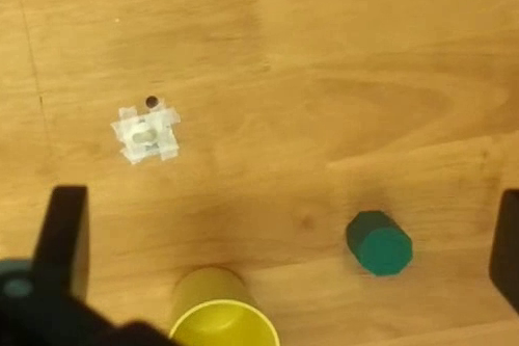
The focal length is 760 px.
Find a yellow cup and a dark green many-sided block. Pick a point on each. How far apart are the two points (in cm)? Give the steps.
Yellow cup: pixel (223, 330), depth ≈ 59.4 cm
Dark green many-sided block: pixel (376, 239), depth ≈ 54.5 cm
Difference in the image plane ≈ 13.1 cm
Depth difference = 59.4 - 54.5 = 4.9 cm
Straight-line distance = sqrt(difference in the image plane^2 + depth difference^2) = sqrt(13.1^2 + 4.9^2) = 14.0 cm
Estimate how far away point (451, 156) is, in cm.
57.1
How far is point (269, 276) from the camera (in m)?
0.59
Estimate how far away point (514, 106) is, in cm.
56.4
